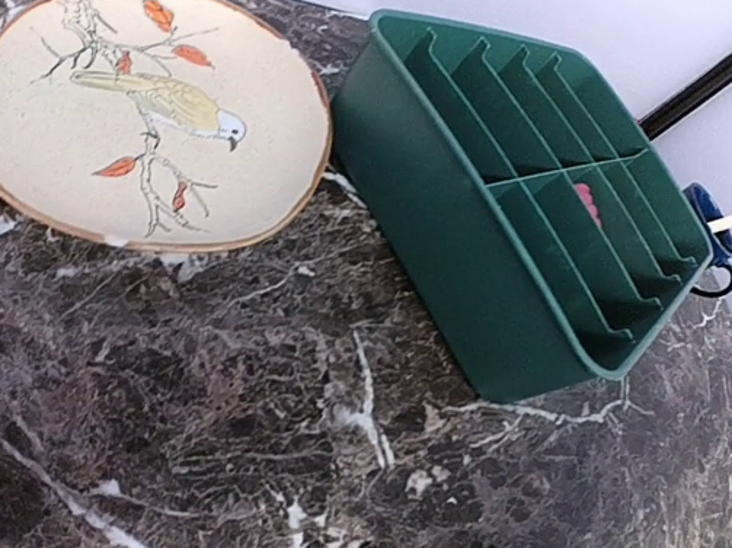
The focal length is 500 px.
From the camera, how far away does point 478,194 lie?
0.22m

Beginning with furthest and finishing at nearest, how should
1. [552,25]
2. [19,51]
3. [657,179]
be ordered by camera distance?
[552,25], [657,179], [19,51]

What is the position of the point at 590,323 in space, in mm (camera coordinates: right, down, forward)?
(126, 27, 262)

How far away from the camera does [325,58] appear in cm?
35.4

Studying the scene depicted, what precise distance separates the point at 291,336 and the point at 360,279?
0.182ft

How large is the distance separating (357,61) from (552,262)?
15.9cm

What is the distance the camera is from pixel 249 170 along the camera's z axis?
9.97 inches

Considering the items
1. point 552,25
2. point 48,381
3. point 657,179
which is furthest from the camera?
point 552,25

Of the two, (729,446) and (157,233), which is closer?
(157,233)

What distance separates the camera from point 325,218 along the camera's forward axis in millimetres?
280

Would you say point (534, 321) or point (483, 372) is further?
point (483, 372)

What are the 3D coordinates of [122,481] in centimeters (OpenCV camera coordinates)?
(-9.6, 7.9, 16.8)

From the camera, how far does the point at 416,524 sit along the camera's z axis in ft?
0.72

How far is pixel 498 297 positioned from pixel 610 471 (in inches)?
7.16

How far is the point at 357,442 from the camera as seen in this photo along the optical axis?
227 millimetres

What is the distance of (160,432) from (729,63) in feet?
2.89

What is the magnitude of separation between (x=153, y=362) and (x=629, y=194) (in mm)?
384

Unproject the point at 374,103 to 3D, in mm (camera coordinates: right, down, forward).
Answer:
(4, -92, 261)

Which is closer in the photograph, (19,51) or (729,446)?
(19,51)

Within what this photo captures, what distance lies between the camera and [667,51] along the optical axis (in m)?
0.58

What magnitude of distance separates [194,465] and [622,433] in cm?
30.3

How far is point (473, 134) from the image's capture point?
0.29 metres

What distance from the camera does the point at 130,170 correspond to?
0.721 feet
